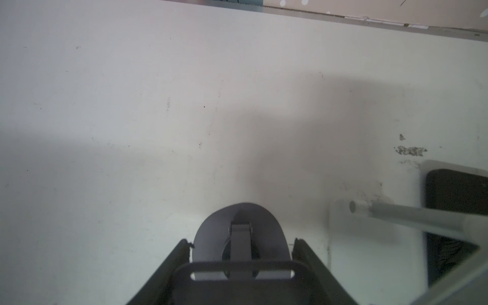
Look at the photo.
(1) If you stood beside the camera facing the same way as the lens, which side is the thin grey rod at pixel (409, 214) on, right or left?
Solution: right
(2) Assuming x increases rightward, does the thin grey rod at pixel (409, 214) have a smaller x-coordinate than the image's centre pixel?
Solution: no
